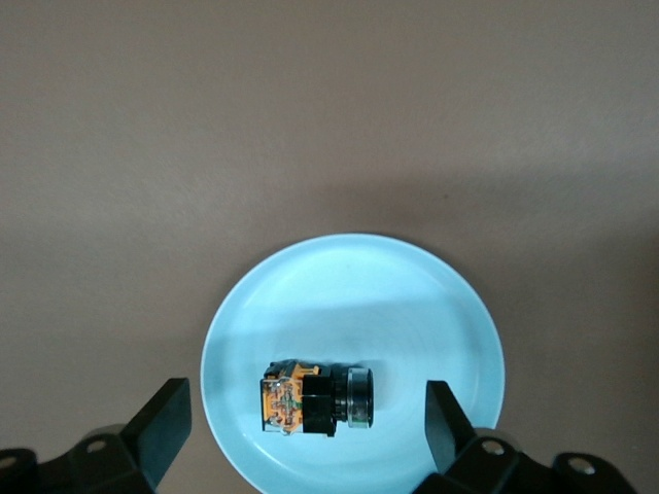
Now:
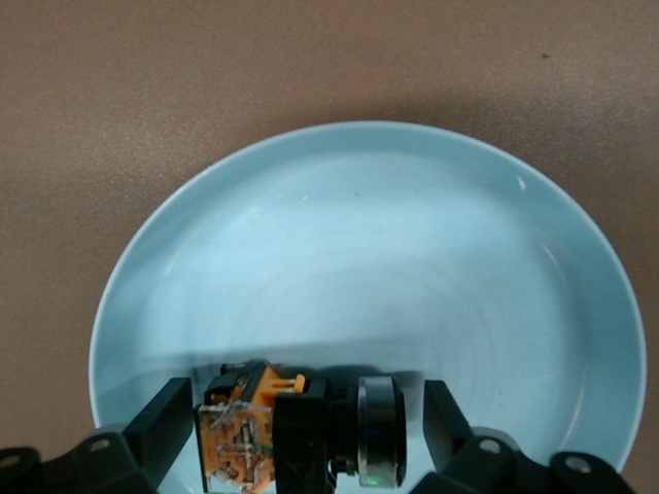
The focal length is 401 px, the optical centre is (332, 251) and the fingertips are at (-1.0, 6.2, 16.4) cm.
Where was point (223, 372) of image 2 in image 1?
[272, 365]
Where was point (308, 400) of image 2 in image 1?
[320, 378]
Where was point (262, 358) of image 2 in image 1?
[294, 358]
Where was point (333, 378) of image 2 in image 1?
[334, 368]
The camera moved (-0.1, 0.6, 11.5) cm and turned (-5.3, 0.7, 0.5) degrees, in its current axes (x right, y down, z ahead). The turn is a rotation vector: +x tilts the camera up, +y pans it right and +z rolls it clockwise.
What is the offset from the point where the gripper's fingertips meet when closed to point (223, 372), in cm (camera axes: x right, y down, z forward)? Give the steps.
Match in image 1: (272, 365)
Lens distortion: small
Without the rotation = (272, 365) rotated by (5.3, -0.7, -0.5) degrees = (269, 327)
Disparity in x = 269 − 223 = 46 px
Pixels from centre = 269 − 332 = -63 px
Depth = (focal length × move right − pixels from centre × move ahead) / disparity = (401 × (-0.1) − (-63) × 11.5) / 46 = (-40.1 − (-724.5)) / 46 = 684.4 / 46 = 14.9 cm
Right of the camera = (x − centre x) × depth / focal length = (223 − 332) × 14.9 / 401 = -4.1 cm
Down from the camera = (y − centre y) × depth / focal length = (372 − 251) × 14.9 / 401 = 4.5 cm
Offset = (right, down, depth) − fingertips = (-4.1, 4.5, 14.9) − (-1.0, 6.2, 16.4) = (-3.1, -1.7, -1.5) cm
Between the fingers? no
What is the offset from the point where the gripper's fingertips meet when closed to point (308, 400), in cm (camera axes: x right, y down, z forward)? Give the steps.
Match in image 1: (320, 378)
Lens distortion: small
Without the rotation = (320, 378) rotated by (5.3, -0.7, -0.5) degrees = (316, 338)
Disparity in y = 338 − 400 = -62 px
Pixels from centre = 338 − 251 = 87 px
Depth = (focal length × move down − pixels from centre × move ahead) / disparity = (401 × 0.6 − 87 × 11.5) / (-62) = (240.6 − 1000.5) / (-62) = -759.9 / (-62) = 12.3 cm
Right of the camera = (x − centre x) × depth / focal length = (308 − 332) × 12.3 / 401 = -0.7 cm
Down from the camera = (y − centre y) × depth / focal length = (400 − 251) × 12.3 / 401 = 4.6 cm
Offset = (right, down, depth) − fingertips = (-0.7, 4.6, 12.3) − (-1.0, 6.2, 16.4) = (0.3, -1.6, -4.1) cm
Between the fingers? no
